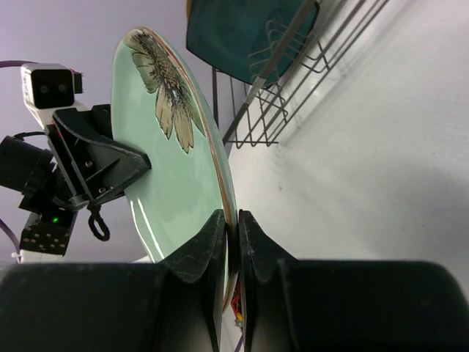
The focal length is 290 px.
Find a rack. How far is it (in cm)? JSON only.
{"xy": [274, 99], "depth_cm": 52.6}
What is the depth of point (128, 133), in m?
0.255
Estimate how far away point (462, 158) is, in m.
0.232
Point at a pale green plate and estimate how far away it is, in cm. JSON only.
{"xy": [160, 110], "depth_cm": 20.1}
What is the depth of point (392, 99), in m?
0.306
